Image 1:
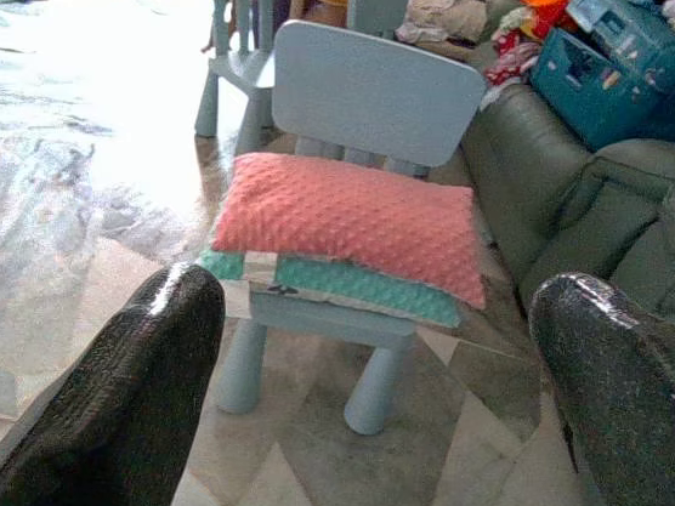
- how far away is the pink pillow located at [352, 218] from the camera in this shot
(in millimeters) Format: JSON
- {"answer_mm": 753}
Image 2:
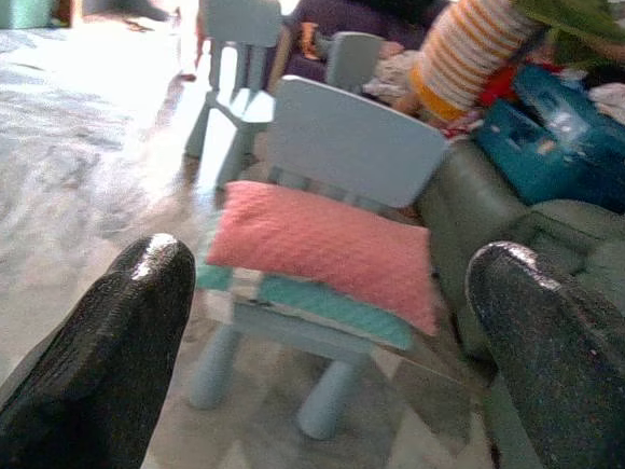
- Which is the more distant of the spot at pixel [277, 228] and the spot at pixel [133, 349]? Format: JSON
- {"answer": "spot at pixel [277, 228]"}
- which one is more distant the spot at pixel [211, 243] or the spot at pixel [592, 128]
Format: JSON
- {"answer": "spot at pixel [592, 128]"}
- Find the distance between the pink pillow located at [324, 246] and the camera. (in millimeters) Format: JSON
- {"answer_mm": 779}
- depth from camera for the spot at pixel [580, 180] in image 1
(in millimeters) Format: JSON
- {"answer_mm": 1130}
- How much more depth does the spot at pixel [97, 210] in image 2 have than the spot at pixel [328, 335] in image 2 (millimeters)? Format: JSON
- {"answer_mm": 503}
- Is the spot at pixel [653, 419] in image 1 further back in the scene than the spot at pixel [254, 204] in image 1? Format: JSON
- {"answer": false}
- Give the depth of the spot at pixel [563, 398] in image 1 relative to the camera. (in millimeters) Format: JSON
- {"answer_mm": 91}
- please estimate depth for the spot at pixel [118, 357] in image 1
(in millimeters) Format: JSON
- {"answer_mm": 68}
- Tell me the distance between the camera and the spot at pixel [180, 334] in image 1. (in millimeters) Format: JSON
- {"answer_mm": 80}
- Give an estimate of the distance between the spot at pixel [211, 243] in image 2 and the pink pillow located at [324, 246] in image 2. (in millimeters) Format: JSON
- {"answer_mm": 197}
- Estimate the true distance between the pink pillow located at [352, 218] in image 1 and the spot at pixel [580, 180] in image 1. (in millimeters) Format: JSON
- {"answer_mm": 668}
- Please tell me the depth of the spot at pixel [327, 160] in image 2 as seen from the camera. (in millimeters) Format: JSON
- {"answer_mm": 927}
